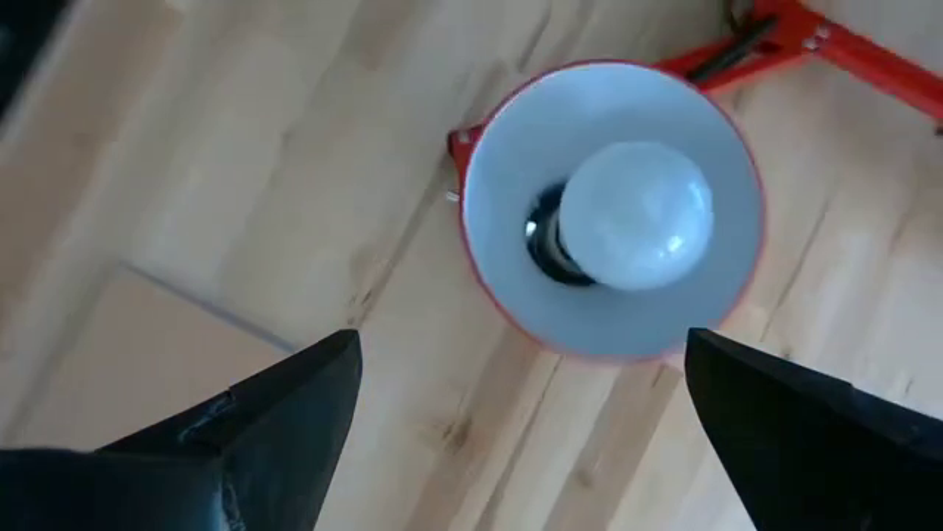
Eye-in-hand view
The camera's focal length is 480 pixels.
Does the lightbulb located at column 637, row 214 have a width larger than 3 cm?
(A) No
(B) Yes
B

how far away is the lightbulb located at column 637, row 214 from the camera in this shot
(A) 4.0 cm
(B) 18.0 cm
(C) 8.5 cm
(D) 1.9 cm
B

